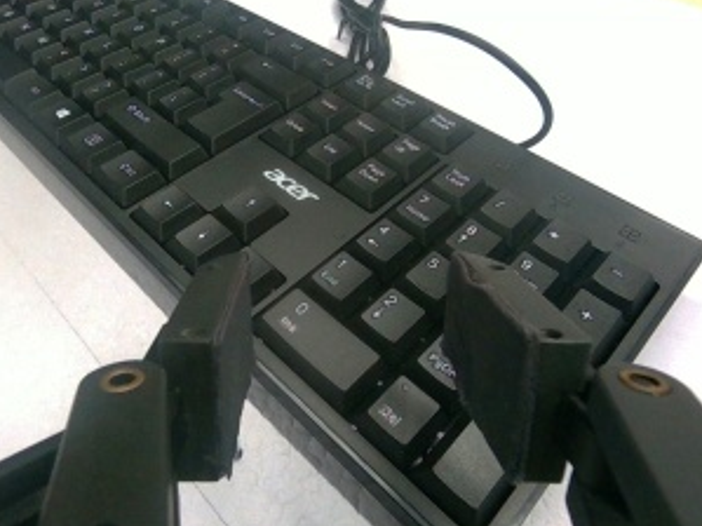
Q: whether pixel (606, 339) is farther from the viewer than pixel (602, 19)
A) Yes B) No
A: B
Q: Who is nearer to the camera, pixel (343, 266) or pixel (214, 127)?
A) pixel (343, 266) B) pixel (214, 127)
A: A
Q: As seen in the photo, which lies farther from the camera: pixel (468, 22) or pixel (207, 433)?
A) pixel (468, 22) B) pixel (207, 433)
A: A
